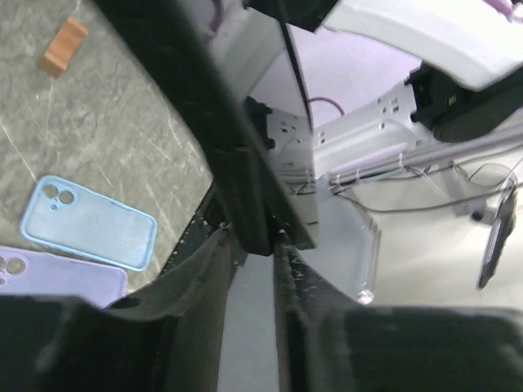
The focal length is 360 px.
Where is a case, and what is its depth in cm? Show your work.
Pixel: (77, 221)
Endpoints: (29, 203), (151, 249)
Apparent span = √((151 - 29)² + (249 - 203)²) = 130 px
Actual span ≈ 15.3 cm
Depth = focal length · actual span / apparent span = 360 · 15.3 / 130 = 42.4 cm
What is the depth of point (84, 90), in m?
0.460
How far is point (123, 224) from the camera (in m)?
0.457
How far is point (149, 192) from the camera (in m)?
0.501
